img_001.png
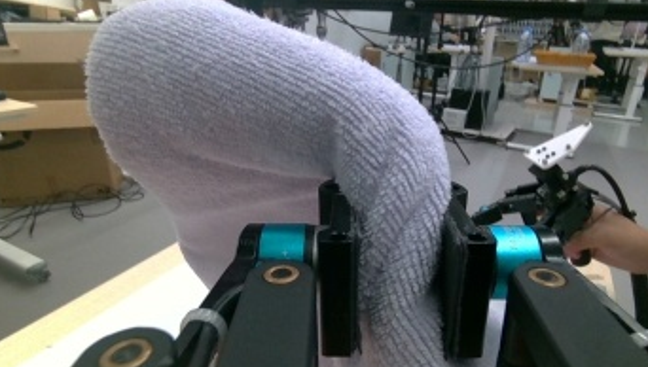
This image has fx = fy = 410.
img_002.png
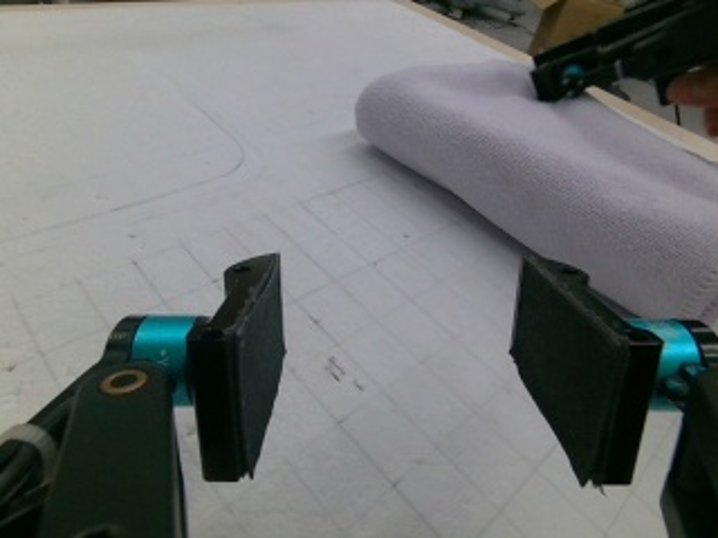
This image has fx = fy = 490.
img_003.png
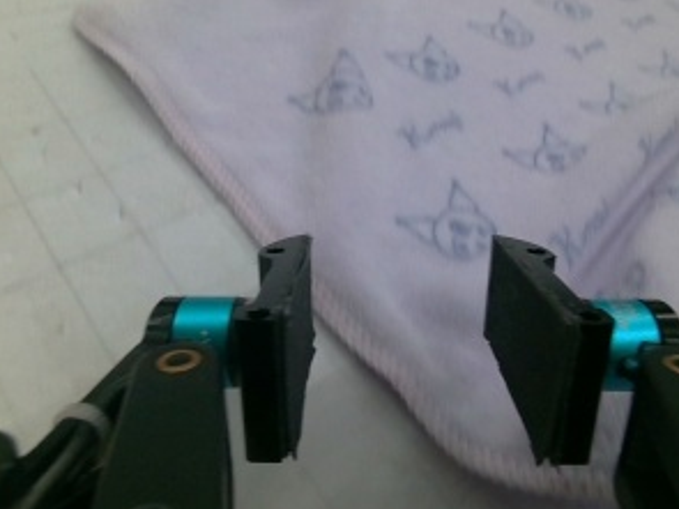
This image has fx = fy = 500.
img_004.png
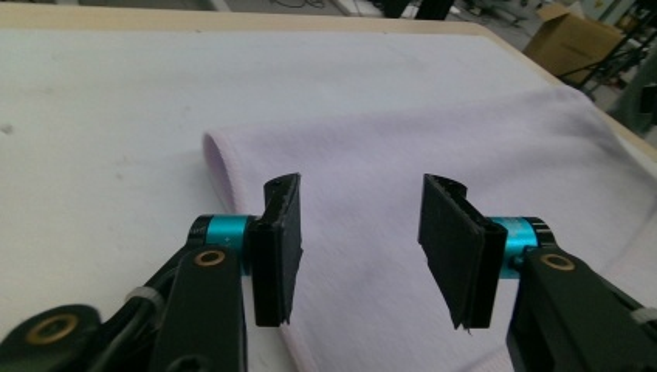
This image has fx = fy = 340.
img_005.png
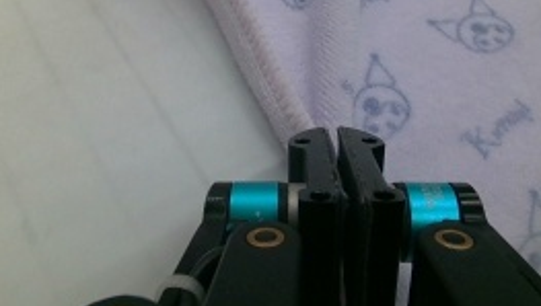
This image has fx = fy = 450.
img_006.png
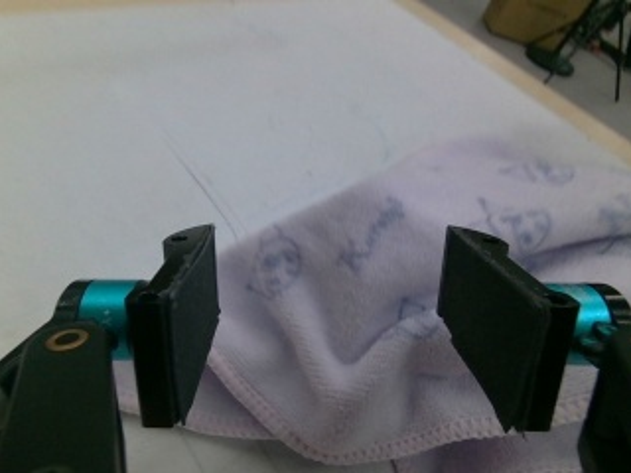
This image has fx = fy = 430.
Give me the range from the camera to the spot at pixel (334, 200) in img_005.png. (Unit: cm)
7.6
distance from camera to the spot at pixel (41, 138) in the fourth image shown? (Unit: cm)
16.2
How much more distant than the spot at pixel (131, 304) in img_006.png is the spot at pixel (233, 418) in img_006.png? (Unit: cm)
6.4
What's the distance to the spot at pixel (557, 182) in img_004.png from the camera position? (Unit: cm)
27.3
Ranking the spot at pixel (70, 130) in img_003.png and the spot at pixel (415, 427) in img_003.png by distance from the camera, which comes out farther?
spot at pixel (70, 130) in img_003.png
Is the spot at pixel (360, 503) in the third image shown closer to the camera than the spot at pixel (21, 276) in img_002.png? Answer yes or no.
Yes
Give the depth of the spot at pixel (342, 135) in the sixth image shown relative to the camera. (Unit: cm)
27.0
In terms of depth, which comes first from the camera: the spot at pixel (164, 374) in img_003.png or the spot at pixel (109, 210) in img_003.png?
spot at pixel (164, 374) in img_003.png
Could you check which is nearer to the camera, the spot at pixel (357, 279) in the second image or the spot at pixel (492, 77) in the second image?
spot at pixel (357, 279) in the second image
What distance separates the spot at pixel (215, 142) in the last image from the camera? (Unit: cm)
23.0
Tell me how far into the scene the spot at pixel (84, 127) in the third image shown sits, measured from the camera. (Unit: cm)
14.7
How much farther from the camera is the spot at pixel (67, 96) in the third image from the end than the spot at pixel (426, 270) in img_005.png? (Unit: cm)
11.7
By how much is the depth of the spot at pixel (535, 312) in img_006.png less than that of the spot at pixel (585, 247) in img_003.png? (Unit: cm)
6.3
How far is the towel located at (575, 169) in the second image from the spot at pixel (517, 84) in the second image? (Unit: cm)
11.1
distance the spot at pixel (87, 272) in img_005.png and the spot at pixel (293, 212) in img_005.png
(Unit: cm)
5.2
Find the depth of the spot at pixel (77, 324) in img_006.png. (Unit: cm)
6.7
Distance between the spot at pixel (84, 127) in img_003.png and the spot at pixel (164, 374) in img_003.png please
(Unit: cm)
10.9
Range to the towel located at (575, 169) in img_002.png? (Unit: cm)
20.5
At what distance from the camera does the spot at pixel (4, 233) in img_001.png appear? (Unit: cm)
189.2
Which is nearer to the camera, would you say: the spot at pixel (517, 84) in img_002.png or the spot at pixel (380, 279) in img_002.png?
spot at pixel (380, 279) in img_002.png
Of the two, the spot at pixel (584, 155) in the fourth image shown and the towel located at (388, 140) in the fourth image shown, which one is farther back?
spot at pixel (584, 155) in the fourth image shown
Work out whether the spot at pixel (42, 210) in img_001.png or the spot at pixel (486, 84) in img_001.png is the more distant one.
spot at pixel (486, 84) in img_001.png
